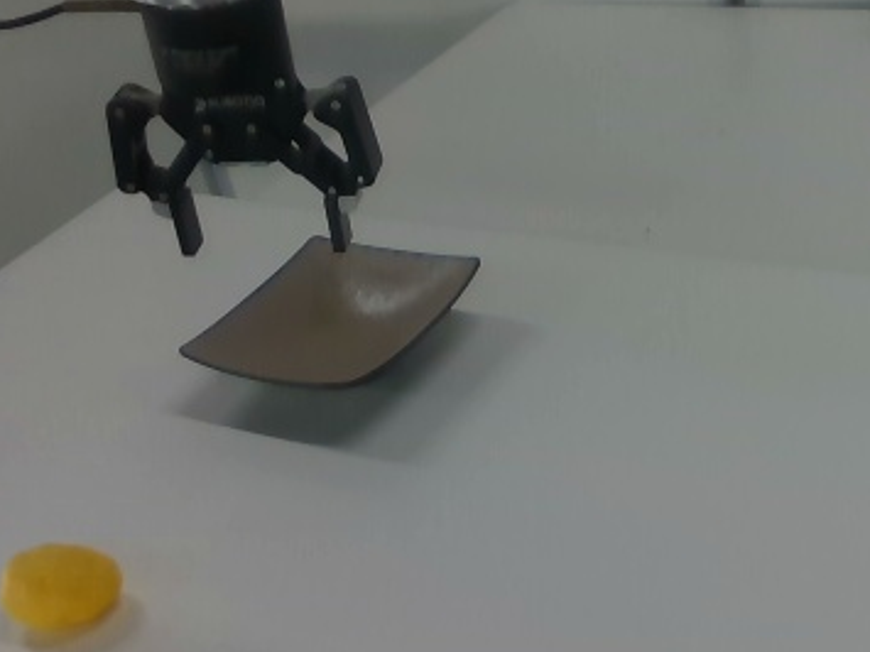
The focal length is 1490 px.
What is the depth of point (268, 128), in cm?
84.3
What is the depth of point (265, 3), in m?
0.805
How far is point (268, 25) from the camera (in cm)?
80.9
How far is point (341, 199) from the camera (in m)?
0.875
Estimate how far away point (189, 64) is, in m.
0.802
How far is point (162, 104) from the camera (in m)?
0.850
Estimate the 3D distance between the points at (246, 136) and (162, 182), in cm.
6.8
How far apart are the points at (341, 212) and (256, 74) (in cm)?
10.3
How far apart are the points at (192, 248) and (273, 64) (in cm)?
14.2
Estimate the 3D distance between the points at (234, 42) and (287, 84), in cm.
4.6
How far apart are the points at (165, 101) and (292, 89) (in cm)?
7.4
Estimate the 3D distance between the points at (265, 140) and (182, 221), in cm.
8.6
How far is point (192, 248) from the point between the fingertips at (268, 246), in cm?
4.5
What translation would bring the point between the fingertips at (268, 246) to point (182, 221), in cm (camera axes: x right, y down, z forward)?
-4.7, -1.4, -1.7
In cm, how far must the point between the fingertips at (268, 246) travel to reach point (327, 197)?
5.8
